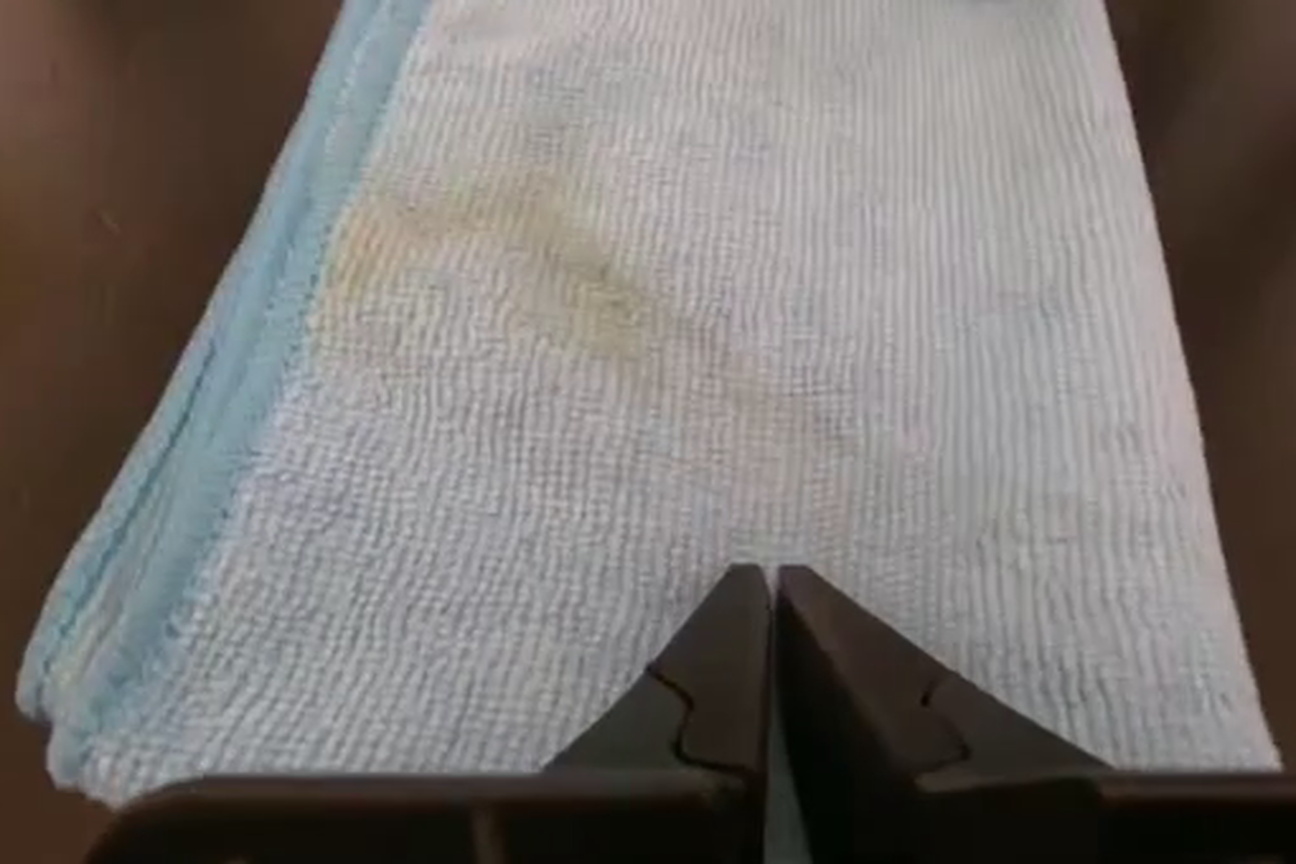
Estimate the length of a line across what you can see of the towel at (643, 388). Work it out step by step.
True size ≈ 15.8 cm
Endpoints: (165, 403), (1186, 371)
Size in the image = √((1186 − 165)² + (403 − 371)²) = 1022 px
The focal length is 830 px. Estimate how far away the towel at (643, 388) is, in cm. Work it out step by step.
Depth = focal length × true size ÷ size in the image = 830 × 15.8 ÷ 1022 = 12.8 cm
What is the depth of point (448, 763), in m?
0.101
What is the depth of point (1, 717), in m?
0.105
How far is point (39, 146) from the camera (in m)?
0.148
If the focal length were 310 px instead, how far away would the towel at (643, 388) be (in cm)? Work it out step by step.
Depth = focal length × true size ÷ size in the image = 310 × 15.8 ÷ 1022 = 4.8 cm
